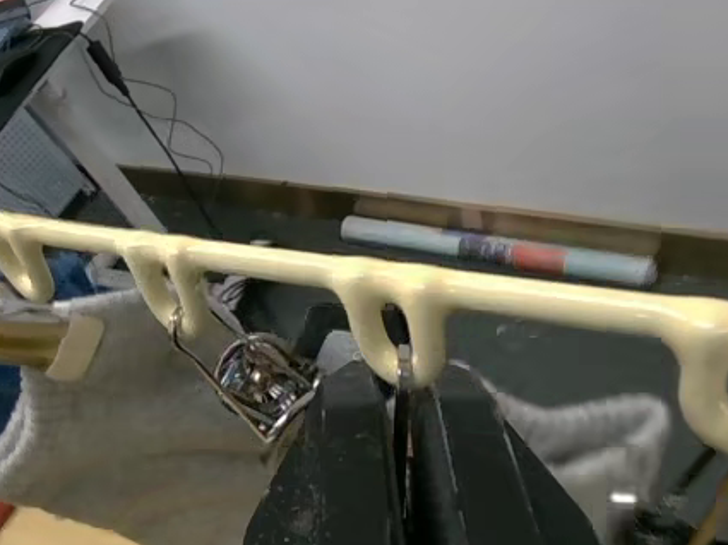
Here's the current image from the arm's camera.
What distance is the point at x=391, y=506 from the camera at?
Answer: About 6.4 centimeters.
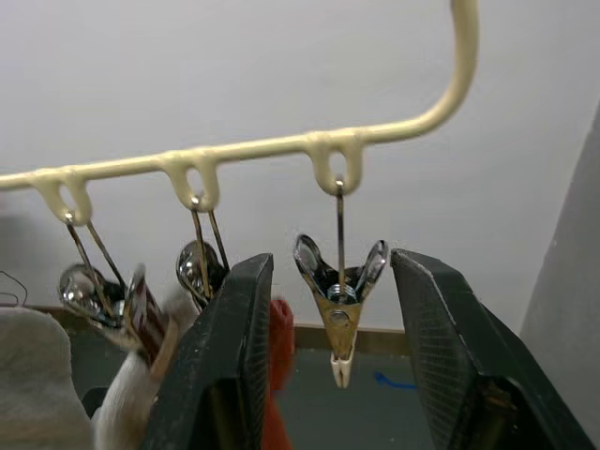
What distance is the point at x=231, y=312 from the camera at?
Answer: About 7.1 centimeters.
